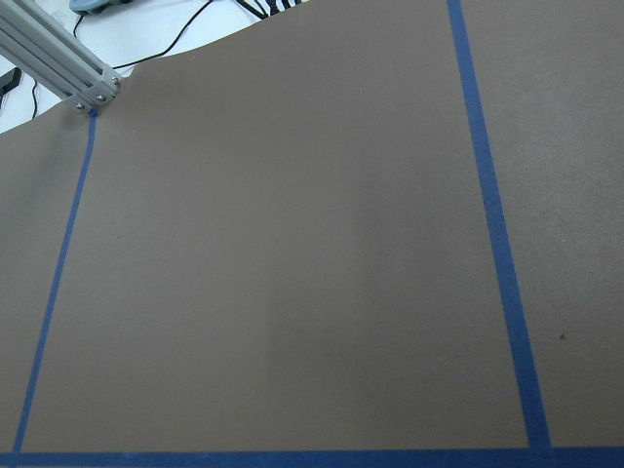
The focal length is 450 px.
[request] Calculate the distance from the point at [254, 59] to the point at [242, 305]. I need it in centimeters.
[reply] ~24.8 cm.
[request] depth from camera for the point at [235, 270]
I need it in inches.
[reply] ~13.7 in.
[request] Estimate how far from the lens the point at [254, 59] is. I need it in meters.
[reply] ~0.441 m.
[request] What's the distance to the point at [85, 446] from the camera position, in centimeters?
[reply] ~34.3 cm.
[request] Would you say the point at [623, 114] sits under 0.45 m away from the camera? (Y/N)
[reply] Y.
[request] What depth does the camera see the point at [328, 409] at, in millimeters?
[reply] ~274 mm.
